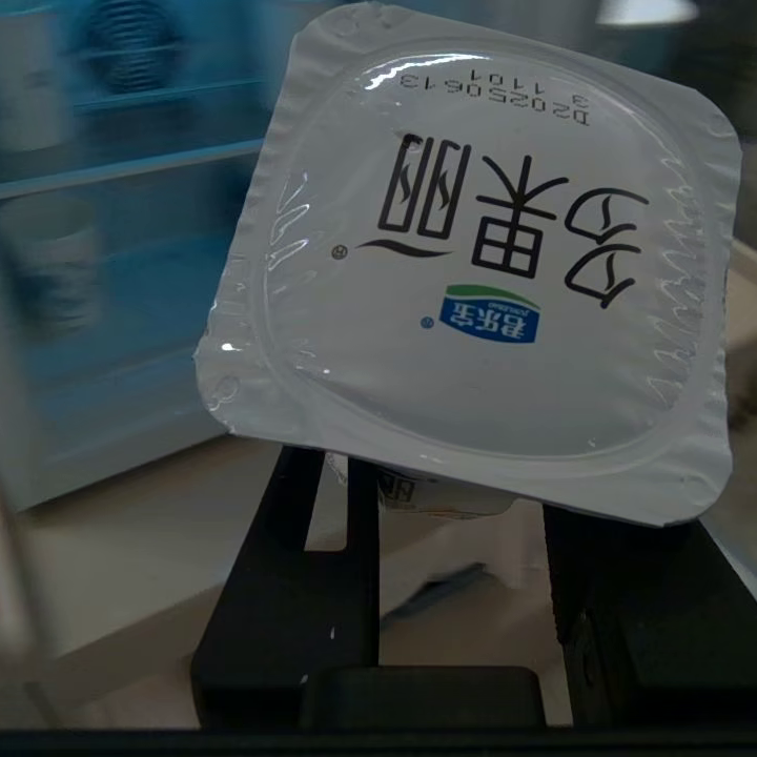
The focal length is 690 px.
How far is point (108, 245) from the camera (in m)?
0.602
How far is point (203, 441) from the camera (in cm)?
52.8
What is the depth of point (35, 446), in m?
0.443
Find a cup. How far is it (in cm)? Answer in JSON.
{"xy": [44, 222], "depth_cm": 49.6}
